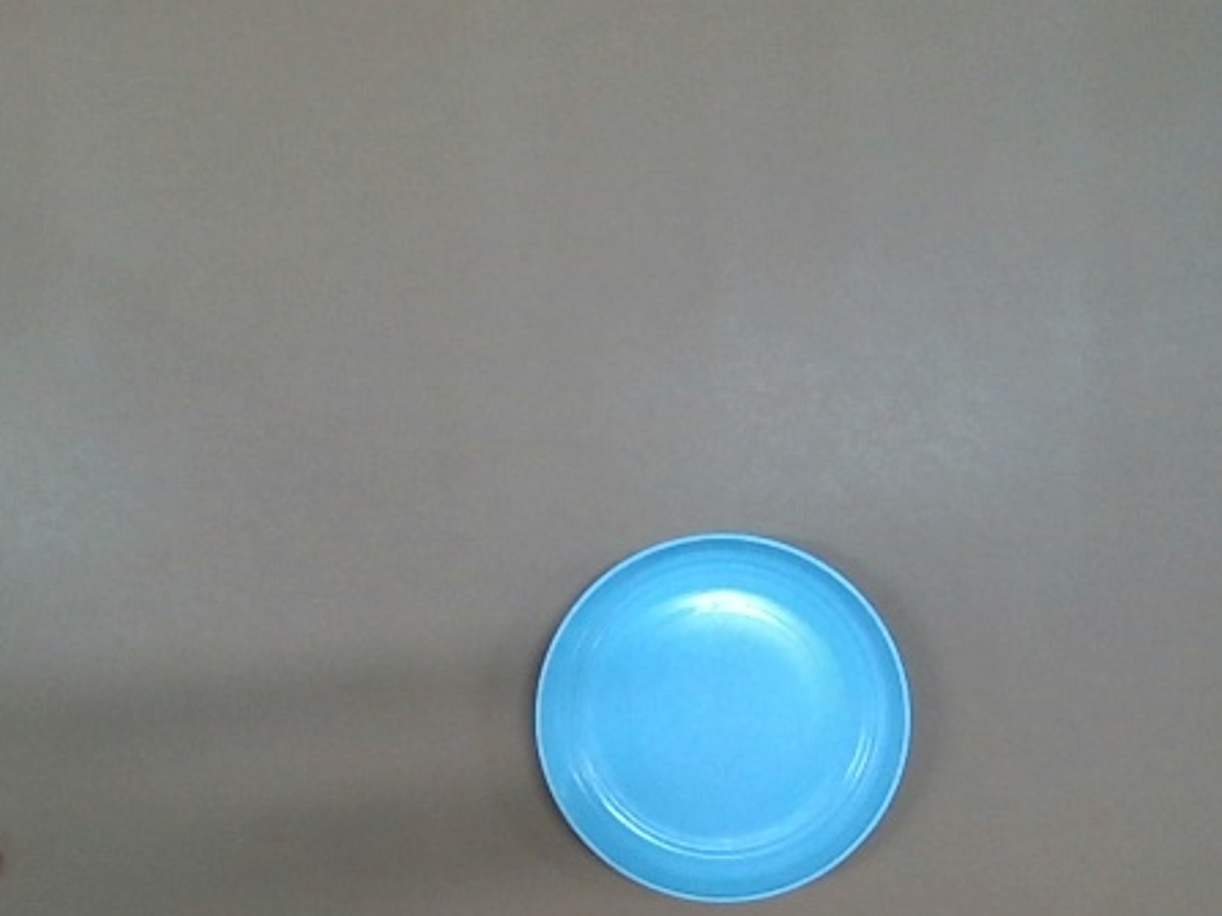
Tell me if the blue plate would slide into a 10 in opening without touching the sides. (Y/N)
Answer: Y
